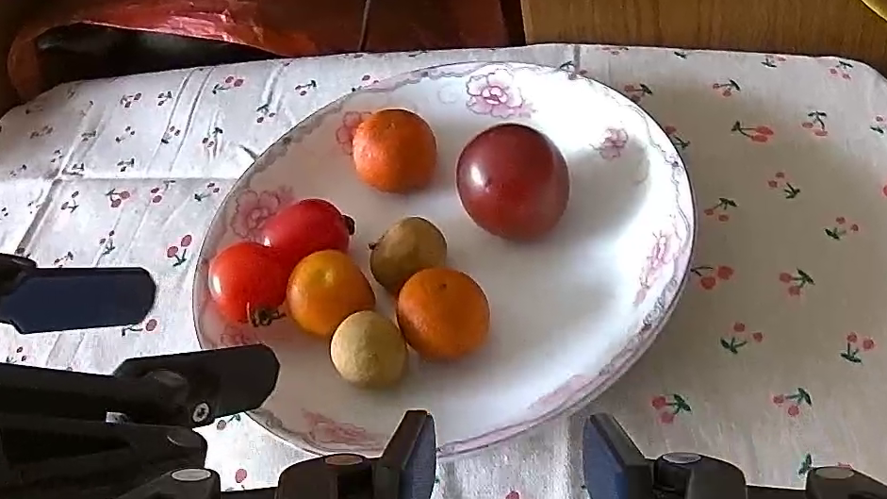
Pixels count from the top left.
Operator: Of the smooth red tomato at <509, 175> and the orange at <441, 307>, which object has the smaller physical size?
Robot: the orange
Operator: Which 3D move takes the orange at <441, 307> to the smooth red tomato at <509, 175>, stated as camera left/right, up/down and forward/back distances? No need to be exact.
Robot: right 22 mm, up 45 mm, forward 20 mm
Operator: Does the orange at <441, 307> appear to the left or to the right of the cherry-print cloth at <824, 333> in the frame?
Robot: left
Operator: in the picture, is the smooth red tomato at <509, 175> down or up relative to the cherry-print cloth at <824, 333>?
Robot: up
